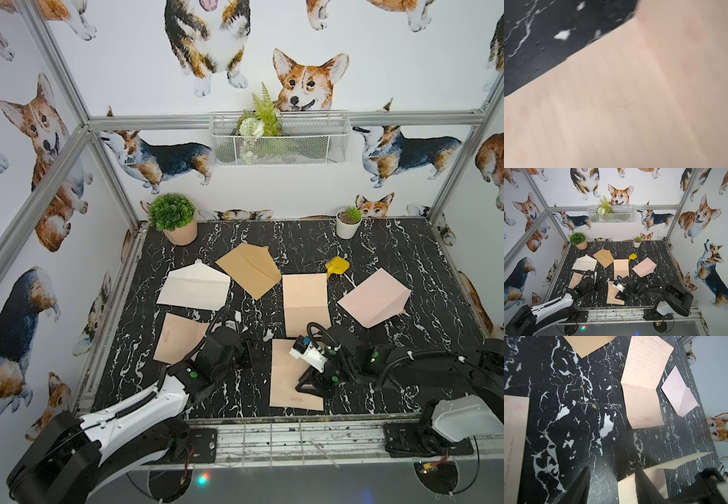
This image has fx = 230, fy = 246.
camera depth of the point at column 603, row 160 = 0.123m
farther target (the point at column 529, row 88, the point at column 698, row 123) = the point at column 529, row 88
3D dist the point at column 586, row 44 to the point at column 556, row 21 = 0.028m
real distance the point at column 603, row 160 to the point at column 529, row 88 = 0.064m
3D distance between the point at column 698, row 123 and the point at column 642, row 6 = 0.062m
